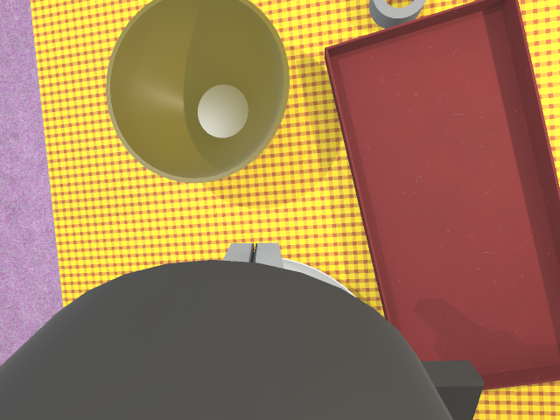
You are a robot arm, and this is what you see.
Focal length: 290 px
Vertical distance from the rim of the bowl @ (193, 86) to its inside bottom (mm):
73
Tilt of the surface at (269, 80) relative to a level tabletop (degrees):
56
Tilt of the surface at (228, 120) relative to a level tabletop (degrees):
0
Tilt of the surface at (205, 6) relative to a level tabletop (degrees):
64
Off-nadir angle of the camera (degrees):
8
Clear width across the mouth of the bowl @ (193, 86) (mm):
154
